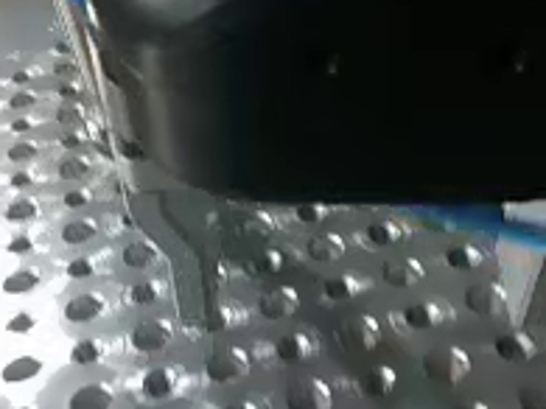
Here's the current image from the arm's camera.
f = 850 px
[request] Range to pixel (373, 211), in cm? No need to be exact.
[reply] It's roughly 20 cm from the lens.
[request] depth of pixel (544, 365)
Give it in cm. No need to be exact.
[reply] Estimated at 16 cm.
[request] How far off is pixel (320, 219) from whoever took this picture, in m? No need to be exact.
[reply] Maybe 0.20 m.
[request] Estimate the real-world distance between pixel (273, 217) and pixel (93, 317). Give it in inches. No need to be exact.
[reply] Straight line: 2 in.
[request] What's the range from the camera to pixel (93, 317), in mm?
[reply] 192 mm from the camera.
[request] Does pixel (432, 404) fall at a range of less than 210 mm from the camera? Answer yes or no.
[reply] yes
